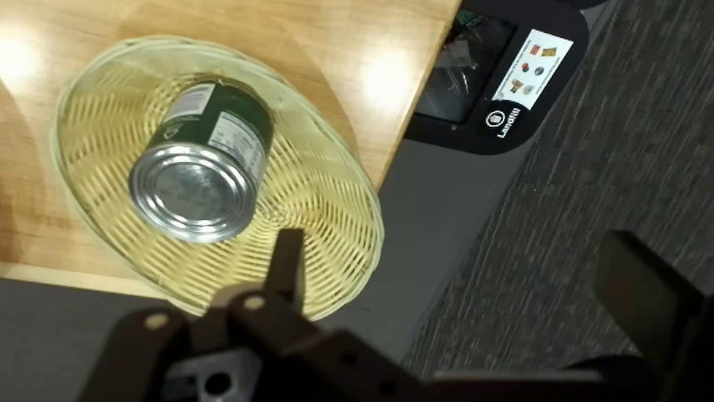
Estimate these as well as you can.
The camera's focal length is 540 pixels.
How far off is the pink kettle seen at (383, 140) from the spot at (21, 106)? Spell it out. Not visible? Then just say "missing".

missing

Point to the small basket. Not visible? Then just say "missing".

(330, 212)

